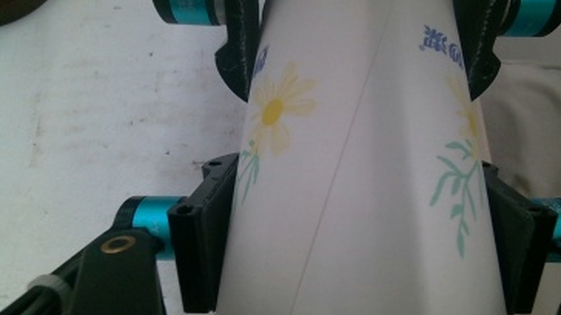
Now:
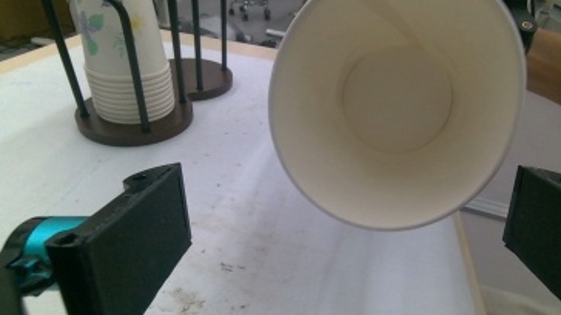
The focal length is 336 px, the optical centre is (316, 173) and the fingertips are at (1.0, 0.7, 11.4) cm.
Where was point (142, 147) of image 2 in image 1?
[25, 21]
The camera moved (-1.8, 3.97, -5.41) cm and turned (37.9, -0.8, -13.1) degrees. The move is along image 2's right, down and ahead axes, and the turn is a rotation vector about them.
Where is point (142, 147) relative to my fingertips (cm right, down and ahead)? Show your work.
In image 1: (25, 21)
Lens distortion: small
Corrected for the turn = (25, 21) rotated by (-37.9, 0.8, 13.1) degrees = (78, 198)
Disparity in x = 78 - 142 = -64 px
Pixels from centre = 78 - 316 = -238 px
Depth = (focal length * move right - pixels from centre * move ahead) / disparity = (336 * (-1.8) - (-238) * (-5.41)) / (-64) = (-604.8 - 1287.58) / (-64) = -1892.38 / (-64) = 29.6 cm
Right of the camera = (x - centre x) * depth / focal length = (142 - 316) * 29.6 / 336 = -15.3 cm
Down from the camera = (y - centre y) * depth / focal length = (147 - 173) * 29.6 / 336 = -2.3 cm
Offset = (right, down, depth) - fingertips = (-15.3, -2.3, 29.6) - (1.0, 0.7, 11.4) = (-16.3, -3.0, 18.2) cm
Between the fingers? no
